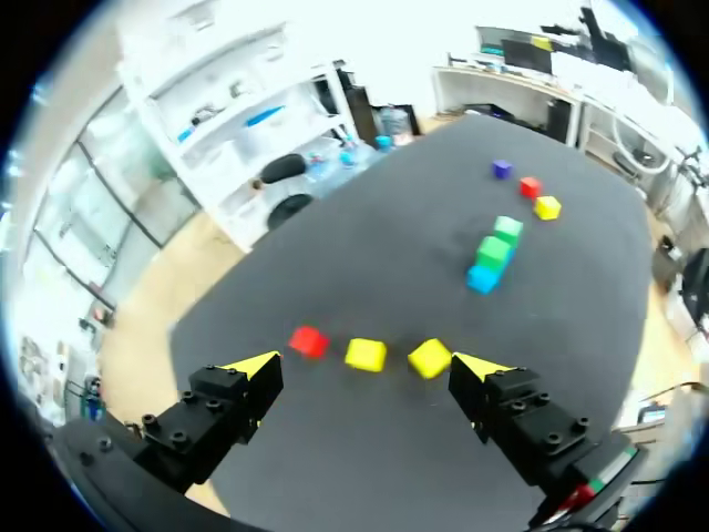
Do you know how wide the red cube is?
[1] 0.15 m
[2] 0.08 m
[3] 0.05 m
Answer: 3
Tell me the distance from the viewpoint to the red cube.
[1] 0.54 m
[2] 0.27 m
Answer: 2
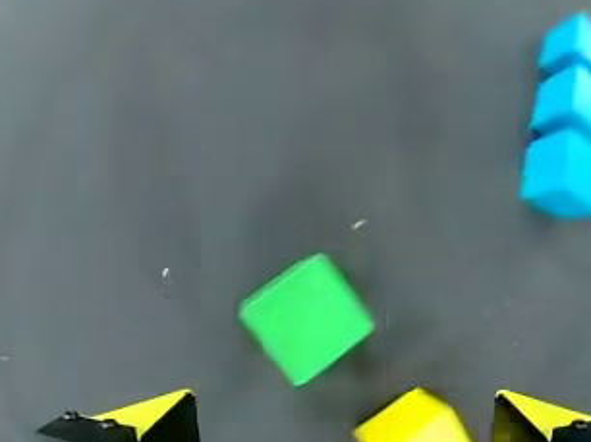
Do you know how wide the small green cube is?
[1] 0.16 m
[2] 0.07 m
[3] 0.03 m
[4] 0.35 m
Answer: 3
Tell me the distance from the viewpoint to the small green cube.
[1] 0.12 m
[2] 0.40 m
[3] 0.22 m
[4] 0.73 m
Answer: 1
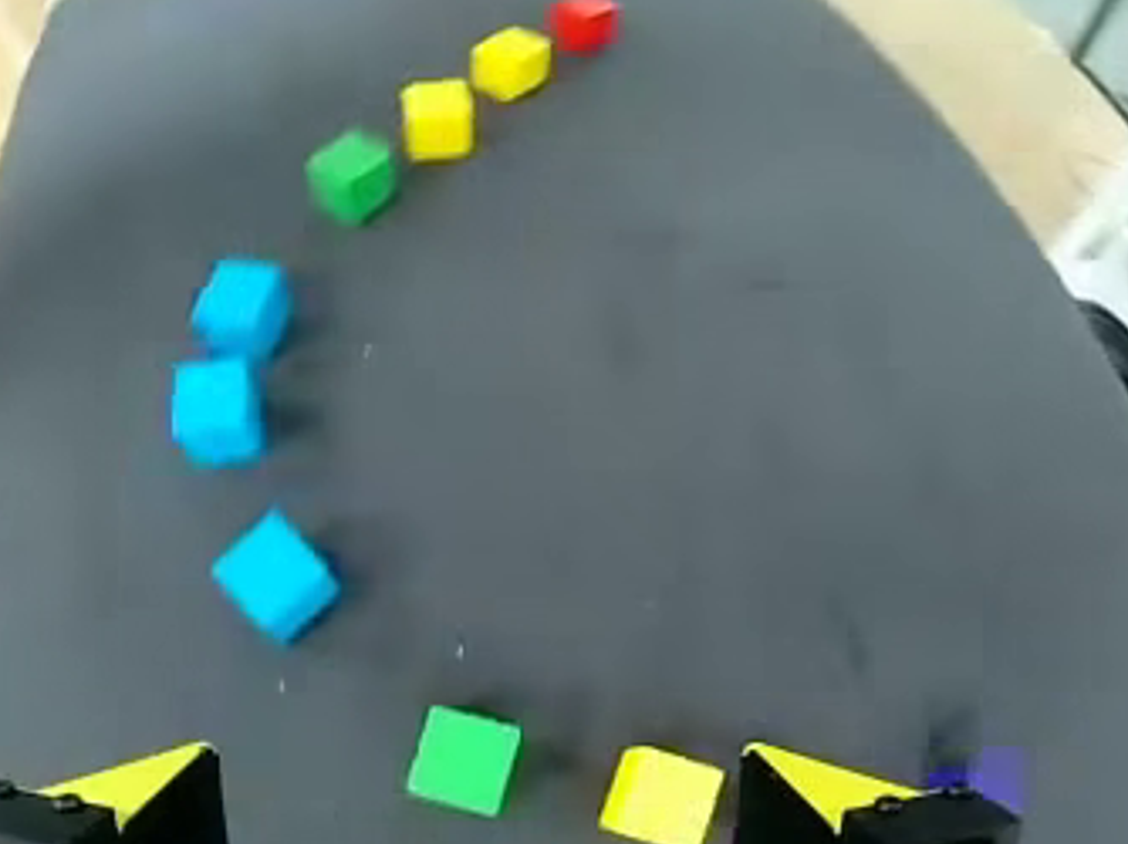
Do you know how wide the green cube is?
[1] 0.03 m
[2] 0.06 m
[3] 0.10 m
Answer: 1
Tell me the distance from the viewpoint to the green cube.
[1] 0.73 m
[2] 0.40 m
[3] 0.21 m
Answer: 3
